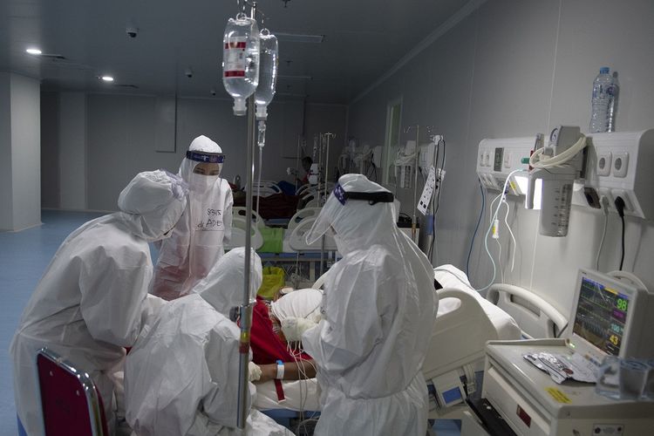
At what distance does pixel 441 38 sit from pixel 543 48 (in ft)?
5.77

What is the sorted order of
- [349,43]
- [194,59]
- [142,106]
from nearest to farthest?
[349,43], [194,59], [142,106]

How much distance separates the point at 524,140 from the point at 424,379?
1265 mm

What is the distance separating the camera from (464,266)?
11.0 feet

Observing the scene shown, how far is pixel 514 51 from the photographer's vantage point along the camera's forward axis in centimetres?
270

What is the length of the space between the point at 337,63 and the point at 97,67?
3650 mm

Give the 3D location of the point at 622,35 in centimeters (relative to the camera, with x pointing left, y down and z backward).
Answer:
(-113, -70, -180)

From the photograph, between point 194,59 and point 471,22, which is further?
point 194,59

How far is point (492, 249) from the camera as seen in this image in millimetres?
2914

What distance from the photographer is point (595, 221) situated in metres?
1.91

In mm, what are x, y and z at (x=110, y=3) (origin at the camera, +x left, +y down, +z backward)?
(1701, -1681, -3705)

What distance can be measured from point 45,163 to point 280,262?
7875 millimetres

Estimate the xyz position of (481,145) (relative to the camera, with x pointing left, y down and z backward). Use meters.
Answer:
(-0.94, -0.44, -2.87)

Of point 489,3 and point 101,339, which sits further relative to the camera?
point 489,3

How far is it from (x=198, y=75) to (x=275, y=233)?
12.4 feet

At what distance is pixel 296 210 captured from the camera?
6324 millimetres

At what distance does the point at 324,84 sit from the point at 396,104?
6.89 feet

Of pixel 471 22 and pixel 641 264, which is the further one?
pixel 471 22

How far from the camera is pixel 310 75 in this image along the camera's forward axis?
22.0ft

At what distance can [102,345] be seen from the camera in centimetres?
207

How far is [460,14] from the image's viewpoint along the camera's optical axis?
353cm

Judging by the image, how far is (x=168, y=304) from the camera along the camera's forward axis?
1.91m

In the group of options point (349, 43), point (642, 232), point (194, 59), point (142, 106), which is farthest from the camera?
point (142, 106)
